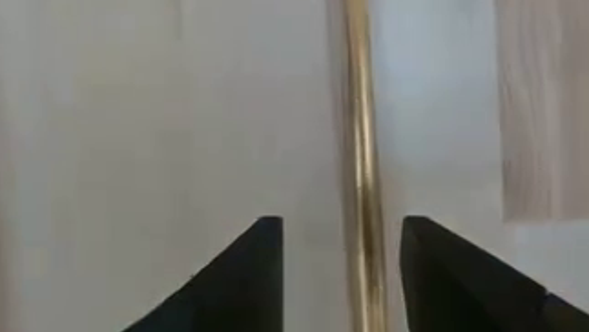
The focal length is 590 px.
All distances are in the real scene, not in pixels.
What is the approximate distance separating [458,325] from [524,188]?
108 millimetres

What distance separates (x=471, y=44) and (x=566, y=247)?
66mm

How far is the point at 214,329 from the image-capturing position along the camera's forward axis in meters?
0.07

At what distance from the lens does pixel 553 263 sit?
0.17 metres

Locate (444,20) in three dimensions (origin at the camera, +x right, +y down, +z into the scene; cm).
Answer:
(4.3, -4.2, 16.9)

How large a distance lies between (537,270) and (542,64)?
6.1cm

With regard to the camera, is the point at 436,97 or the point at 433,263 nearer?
the point at 433,263

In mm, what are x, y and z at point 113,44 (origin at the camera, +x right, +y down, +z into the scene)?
(-50, -33, 159)

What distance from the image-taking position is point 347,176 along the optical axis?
0.17m

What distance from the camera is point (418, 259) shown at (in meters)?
0.09

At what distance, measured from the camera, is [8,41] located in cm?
15.8

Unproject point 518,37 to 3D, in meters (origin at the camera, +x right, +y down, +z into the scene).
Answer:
(0.066, -0.038, 0.172)

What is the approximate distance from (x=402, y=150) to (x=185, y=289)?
0.342 feet

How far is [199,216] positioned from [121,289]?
0.097ft

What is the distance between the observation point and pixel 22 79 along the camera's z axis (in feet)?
0.52

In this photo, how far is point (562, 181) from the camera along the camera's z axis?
6.87 inches

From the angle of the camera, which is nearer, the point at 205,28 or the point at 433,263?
the point at 433,263

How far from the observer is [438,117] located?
169 mm

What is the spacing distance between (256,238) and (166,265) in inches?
3.06

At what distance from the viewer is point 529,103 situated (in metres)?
0.17
